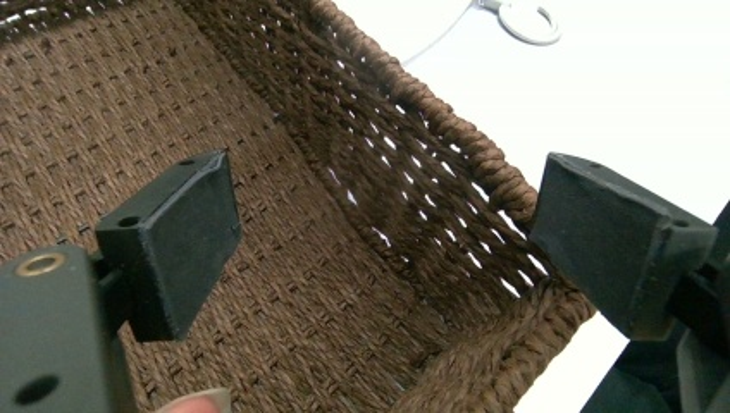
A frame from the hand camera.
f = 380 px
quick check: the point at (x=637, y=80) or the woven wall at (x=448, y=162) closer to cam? woven wall at (x=448, y=162)
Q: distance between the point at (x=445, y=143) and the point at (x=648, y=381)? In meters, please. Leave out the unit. 0.31
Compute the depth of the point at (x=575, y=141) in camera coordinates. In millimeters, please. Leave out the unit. 289
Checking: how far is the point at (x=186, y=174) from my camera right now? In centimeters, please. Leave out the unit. 8
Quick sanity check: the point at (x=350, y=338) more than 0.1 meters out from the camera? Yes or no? Yes
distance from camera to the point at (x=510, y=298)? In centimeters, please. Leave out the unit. 14
